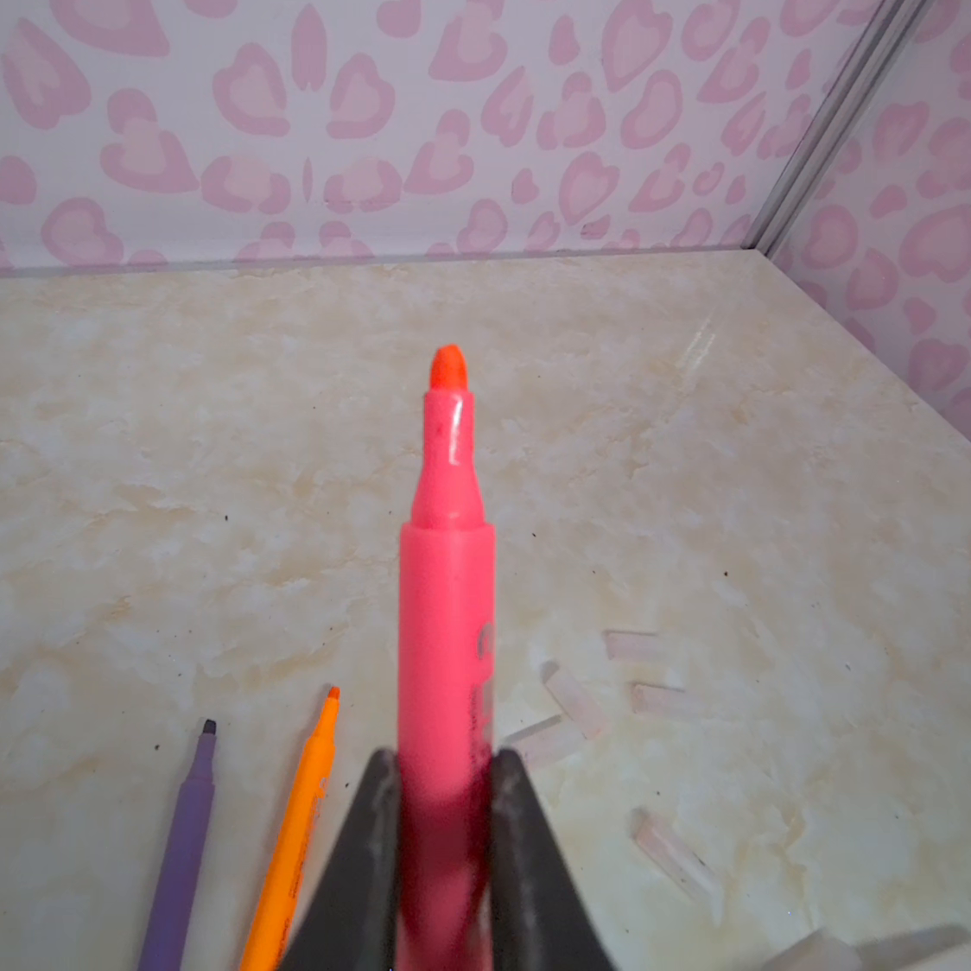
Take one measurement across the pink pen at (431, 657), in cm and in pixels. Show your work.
Physical span ≈ 1.4 cm
Edge pixels: (398, 657), (493, 659)
Span in pixels = √((493 - 398)² + (659 - 657)²) = 95 px
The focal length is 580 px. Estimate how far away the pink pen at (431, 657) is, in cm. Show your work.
Distance = focal length · physical span / span in pixels = 580 · 1.4 / 95 = 8.5 cm
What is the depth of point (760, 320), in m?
0.64
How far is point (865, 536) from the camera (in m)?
0.45
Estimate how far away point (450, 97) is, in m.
0.52
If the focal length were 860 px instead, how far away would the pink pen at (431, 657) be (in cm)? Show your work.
Distance = focal length · physical span / span in pixels = 860 · 1.4 / 95 = 12.7 cm
